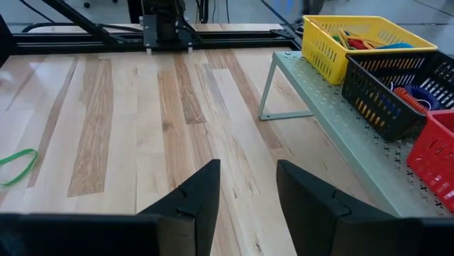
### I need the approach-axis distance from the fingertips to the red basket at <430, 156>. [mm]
Roughly 86 mm ahead of the tips.

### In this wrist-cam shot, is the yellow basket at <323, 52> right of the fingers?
Yes.

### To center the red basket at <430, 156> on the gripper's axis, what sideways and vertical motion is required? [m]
The sideways and vertical offset from the gripper's axis to the red basket at <430, 156> is 0.170 m to the right and 0.038 m down.

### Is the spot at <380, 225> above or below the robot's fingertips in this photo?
The spot at <380, 225> appears below the robot's fingertips in the photo.

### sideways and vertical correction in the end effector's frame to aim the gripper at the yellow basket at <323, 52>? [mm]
Move 122 mm to the right and 44 mm up.

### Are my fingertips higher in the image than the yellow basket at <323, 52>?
No.

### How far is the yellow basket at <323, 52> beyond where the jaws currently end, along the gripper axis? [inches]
9.3 in forward.

